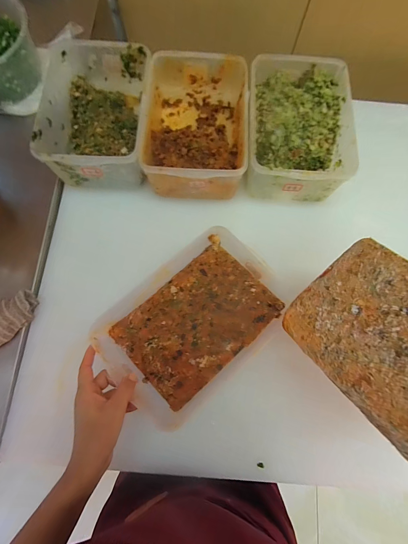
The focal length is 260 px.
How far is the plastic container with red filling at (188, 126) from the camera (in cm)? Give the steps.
Opposite edges: (193, 51), (193, 199)
Physical size ≈ 29.9 cm
Apparent size = 199 - 51 = 148 px
Depth = focal length × physical size / apparent size = 260 × 29.9 / 148 = 52.5 cm
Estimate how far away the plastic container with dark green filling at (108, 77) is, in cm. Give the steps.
Opposite edges: (89, 40), (89, 186)
Physical size ≈ 29.7 cm
Apparent size = 186 - 40 = 146 px
Depth = focal length × physical size / apparent size = 260 × 29.7 / 146 = 52.9 cm
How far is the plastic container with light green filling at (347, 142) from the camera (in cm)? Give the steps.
Opposite edges: (302, 55), (302, 201)
Physical size ≈ 29.7 cm
Apparent size = 201 - 55 = 146 px
Depth = focal length × physical size / apparent size = 260 × 29.7 / 146 = 52.9 cm
